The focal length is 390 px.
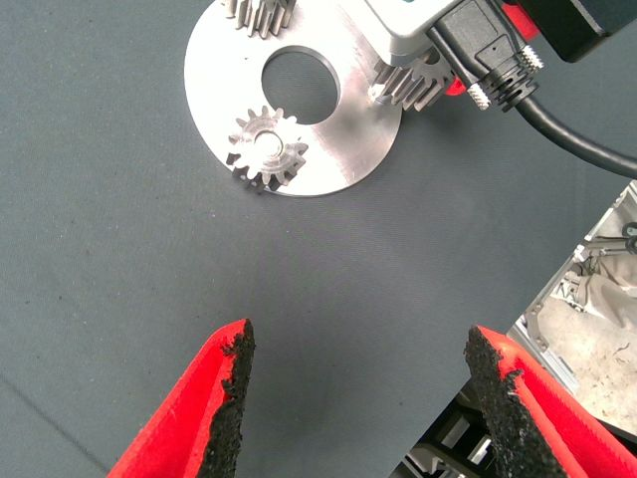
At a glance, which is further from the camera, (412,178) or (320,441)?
(412,178)

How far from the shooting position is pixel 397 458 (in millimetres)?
247

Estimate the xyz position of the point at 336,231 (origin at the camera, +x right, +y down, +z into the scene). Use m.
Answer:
(0.007, -0.007, 0.245)

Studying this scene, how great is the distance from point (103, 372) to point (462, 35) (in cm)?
22.4

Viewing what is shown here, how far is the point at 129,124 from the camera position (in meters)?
0.21

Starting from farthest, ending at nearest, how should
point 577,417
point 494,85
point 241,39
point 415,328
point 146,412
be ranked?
point 415,328 > point 241,39 > point 146,412 > point 494,85 > point 577,417

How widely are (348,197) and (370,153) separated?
0.03 metres

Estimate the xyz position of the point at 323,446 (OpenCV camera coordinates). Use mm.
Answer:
(-1, 124, 234)

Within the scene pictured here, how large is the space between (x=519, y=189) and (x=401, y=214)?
0.334ft

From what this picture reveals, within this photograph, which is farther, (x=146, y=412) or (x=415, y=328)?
(x=415, y=328)

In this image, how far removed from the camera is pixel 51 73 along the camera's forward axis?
20.3 cm

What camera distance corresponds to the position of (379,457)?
243 millimetres

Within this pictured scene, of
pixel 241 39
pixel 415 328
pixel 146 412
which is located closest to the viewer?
pixel 146 412

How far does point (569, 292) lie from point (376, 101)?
54.75 inches

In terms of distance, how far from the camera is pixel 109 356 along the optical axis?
202 mm

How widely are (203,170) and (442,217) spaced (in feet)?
0.53

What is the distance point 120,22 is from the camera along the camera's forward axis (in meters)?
0.21

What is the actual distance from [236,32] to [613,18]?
0.615 feet

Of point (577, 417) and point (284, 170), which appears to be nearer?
point (577, 417)

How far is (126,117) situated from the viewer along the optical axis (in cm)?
21.2

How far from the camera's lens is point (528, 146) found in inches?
11.62

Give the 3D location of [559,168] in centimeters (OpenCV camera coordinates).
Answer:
(18.5, -5.8, 30.2)

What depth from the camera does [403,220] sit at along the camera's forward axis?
0.851 ft
